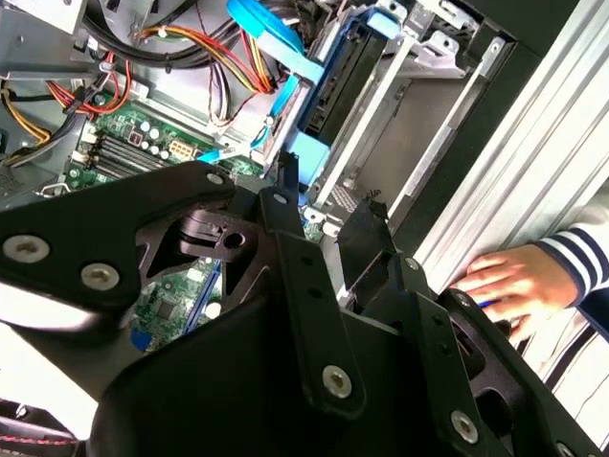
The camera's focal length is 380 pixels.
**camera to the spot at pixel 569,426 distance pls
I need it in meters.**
0.086 meters

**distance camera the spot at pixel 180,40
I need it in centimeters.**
30.0 centimeters

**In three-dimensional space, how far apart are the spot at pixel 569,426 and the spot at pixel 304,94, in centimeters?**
19.2 centimeters

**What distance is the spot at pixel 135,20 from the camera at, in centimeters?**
27.5 centimeters

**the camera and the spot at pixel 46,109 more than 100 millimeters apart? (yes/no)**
Yes

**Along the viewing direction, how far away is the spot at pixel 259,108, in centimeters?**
35.9 centimeters

